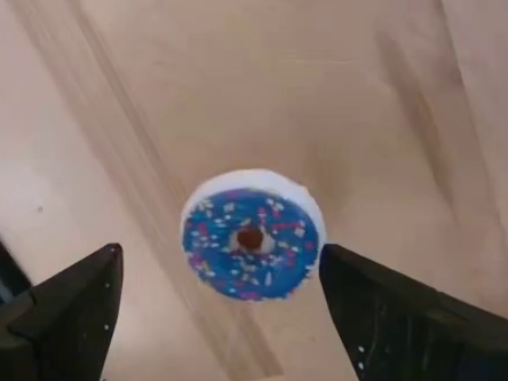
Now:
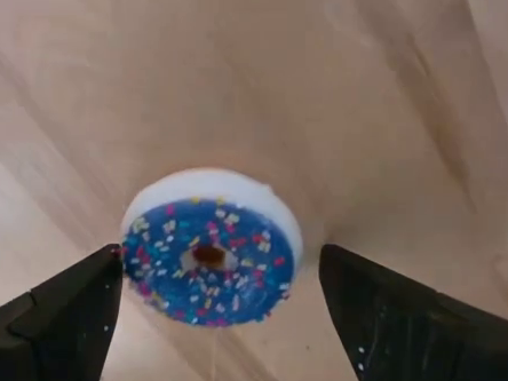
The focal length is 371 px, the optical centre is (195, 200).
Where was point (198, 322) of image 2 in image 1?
[235, 292]
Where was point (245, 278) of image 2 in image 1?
[279, 258]
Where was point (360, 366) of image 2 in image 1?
on the gripper
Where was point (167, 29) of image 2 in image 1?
[243, 62]
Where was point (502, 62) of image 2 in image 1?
[481, 114]
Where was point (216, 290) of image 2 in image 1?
[253, 267]
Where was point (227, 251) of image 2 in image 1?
[266, 234]
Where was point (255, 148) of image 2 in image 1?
[294, 157]
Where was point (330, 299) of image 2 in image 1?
on the gripper
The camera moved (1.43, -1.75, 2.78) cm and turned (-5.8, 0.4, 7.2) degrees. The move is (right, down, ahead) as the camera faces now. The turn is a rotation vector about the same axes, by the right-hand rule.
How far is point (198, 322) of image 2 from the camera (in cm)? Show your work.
Match in image 1: (235, 292)
Lens distortion: small
With the camera's turn undone = (235, 292) rotated by (5.8, -0.4, -7.2) degrees = (240, 248)
Parallax in y = 248 − 322 = -74 px
Pixels from centre = 248 − 200 = 48 px
Depth = (focal length × move down − pixels from centre × move ahead) / parallax = (371 × (-1.75) − 48 × 2.78) / (-74) = (-649.25 − 133.44) / (-74) = -782.69 / (-74) = 10.6 cm
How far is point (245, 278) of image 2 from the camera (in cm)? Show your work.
Match in image 1: (279, 258)
Lens distortion: small
With the camera's turn undone = (279, 258) rotated by (5.8, -0.4, -7.2) degrees = (280, 209)
Parallax in y = 209 − 278 = -69 px
Pixels from centre = 209 − 200 = 9 px
Depth = (focal length × move down − pixels from centre × move ahead) / parallax = (371 × (-1.75) − 9 × 2.78) / (-69) = (-649.25 − 25.02) / (-69) = -674.27 / (-69) = 9.8 cm
